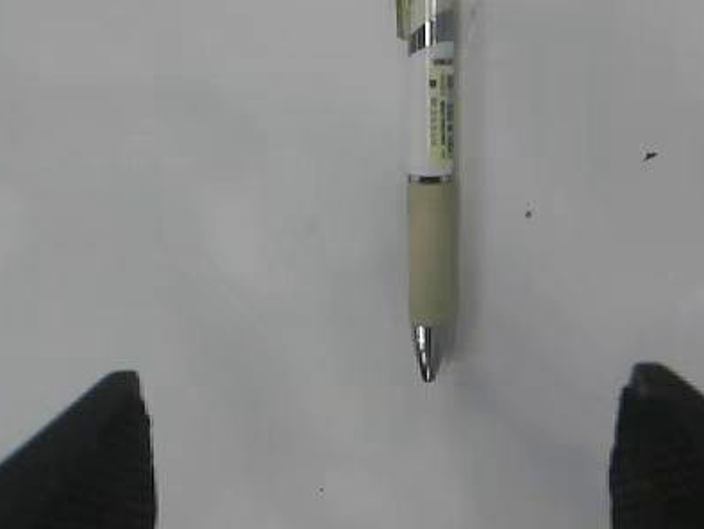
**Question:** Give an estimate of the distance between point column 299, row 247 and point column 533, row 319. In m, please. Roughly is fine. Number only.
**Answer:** 0.07

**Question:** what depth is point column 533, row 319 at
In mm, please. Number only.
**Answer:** 234

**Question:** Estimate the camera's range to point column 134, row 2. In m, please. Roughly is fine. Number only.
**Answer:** 0.24

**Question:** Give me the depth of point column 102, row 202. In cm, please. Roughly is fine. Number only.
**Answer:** 26

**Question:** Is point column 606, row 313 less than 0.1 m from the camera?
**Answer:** no

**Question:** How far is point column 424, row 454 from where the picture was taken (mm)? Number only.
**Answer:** 251

